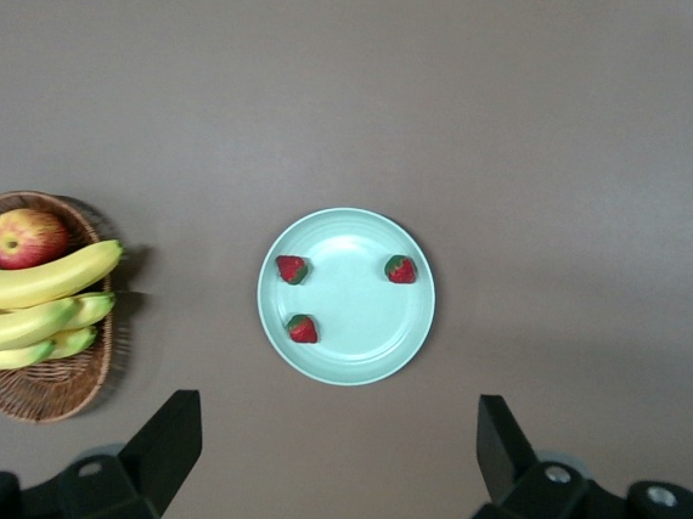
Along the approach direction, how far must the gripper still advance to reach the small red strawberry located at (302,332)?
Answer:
Only counting the approach direction, the small red strawberry located at (302,332) is forward of the fingertip plane by 357 mm.
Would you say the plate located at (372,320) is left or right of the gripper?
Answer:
For alignment with the plate located at (372,320), the direction of travel is right.
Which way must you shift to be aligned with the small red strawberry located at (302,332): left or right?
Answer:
With respect to the fingers, the small red strawberry located at (302,332) is located on the left.
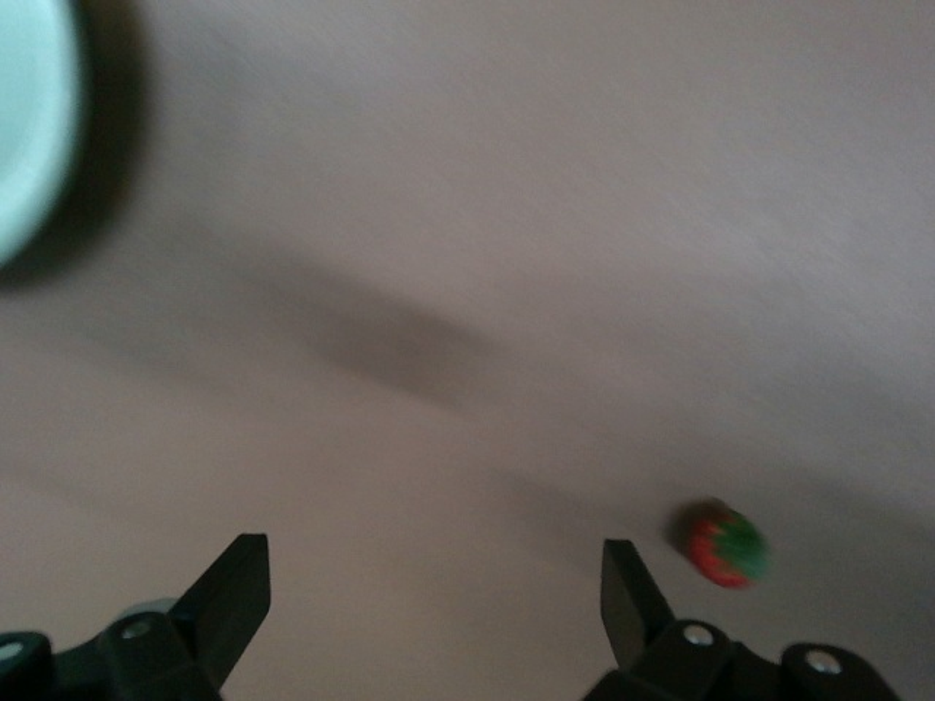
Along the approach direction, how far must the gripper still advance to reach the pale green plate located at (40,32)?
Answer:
Only counting the approach direction, the pale green plate is forward of the fingertip plane by 44 mm.
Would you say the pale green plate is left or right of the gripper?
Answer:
For alignment with the pale green plate, the direction of travel is left.
